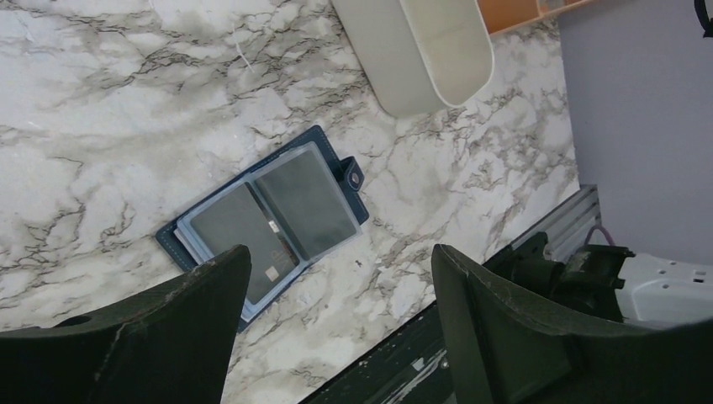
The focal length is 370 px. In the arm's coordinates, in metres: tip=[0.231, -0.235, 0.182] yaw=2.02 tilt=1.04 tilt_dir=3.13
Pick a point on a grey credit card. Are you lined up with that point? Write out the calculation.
Grey credit card: pixel (231, 223)
Where the gripper would land if lowered straight down: (223, 232)
Error right in the image ≈ 0.007 m
Error up in the image ≈ 0.007 m
Image right, in the arm's axes = (cos(yaw), sin(yaw)) = (cos(2.02), sin(2.02)) = (-0.434, 0.901)
Image up, in the arm's axes = (-sin(yaw), cos(yaw)) = (-0.901, -0.434)
Move = error right * image right + error up * image up = 0.007 * (-0.434, 0.901) + 0.007 * (-0.901, -0.434) = (-0.009, 0.003) m
Goal = tip + move = (0.231, -0.235) + (-0.009, 0.003) = (0.222, -0.232) m
Distance to move = sqrt((-0.009)^2 + 0.003^2) = 0.009 m
Lined up (within 0.02 m)? 0.009 < 0.02, so yes
